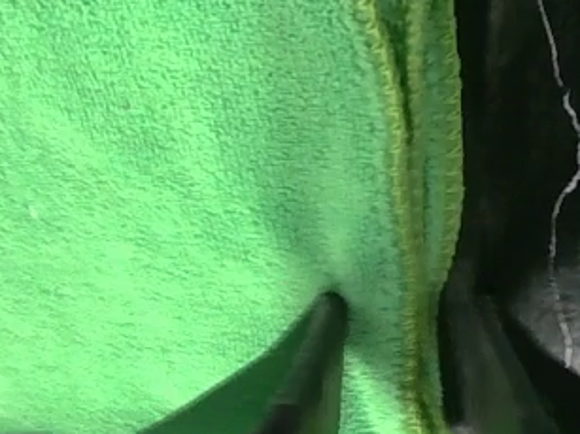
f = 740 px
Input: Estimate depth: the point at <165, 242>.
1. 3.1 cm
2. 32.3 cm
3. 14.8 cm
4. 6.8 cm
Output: 3. 14.8 cm
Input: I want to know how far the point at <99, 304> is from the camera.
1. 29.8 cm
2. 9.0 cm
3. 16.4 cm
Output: 3. 16.4 cm
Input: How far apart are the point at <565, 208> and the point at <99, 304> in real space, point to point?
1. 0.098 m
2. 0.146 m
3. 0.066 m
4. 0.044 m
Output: 1. 0.098 m
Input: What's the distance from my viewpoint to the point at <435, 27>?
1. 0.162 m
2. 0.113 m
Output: 2. 0.113 m
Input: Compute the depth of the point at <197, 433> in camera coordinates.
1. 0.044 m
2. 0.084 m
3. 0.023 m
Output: 2. 0.084 m
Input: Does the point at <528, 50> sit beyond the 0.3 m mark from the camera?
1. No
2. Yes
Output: 1. No
